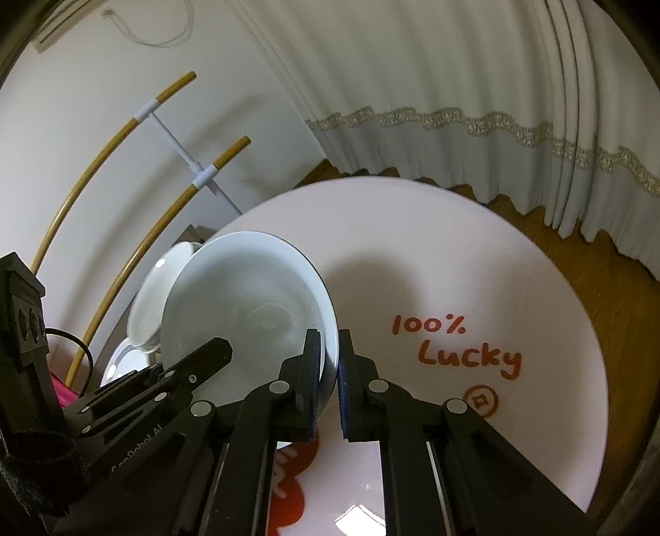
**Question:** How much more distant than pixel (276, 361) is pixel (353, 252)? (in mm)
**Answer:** 49

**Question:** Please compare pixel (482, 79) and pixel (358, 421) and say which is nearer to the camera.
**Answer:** pixel (358, 421)

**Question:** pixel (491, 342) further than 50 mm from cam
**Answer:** Yes

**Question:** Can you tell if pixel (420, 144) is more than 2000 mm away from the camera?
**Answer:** No

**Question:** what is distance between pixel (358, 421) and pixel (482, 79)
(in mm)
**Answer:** 949

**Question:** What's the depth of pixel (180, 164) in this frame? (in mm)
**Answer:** 1126

